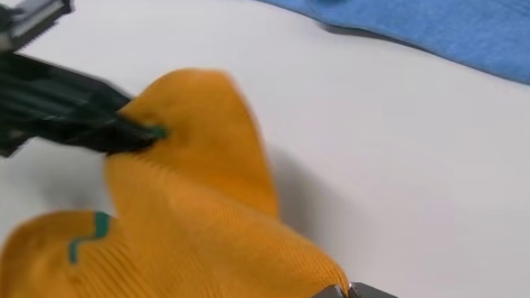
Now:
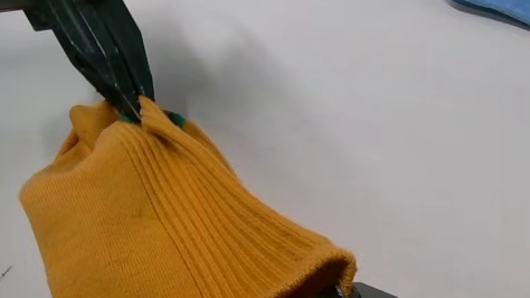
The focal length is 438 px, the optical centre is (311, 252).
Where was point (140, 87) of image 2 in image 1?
moved
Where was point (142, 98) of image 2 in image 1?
moved
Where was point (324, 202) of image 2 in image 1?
hidden
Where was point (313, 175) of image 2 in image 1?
hidden
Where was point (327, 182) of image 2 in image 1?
hidden
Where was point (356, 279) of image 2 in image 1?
out of view
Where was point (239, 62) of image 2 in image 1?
hidden
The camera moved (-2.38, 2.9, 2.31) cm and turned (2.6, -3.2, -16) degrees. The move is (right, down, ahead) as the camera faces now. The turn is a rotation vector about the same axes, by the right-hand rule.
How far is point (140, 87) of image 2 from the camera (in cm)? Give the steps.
Same point in image 1: it moved, so can't triangulate
Depth ≈ 19.4 cm
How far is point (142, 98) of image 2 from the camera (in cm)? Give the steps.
Same point in image 1: it moved, so can't triangulate
Depth ≈ 19.2 cm
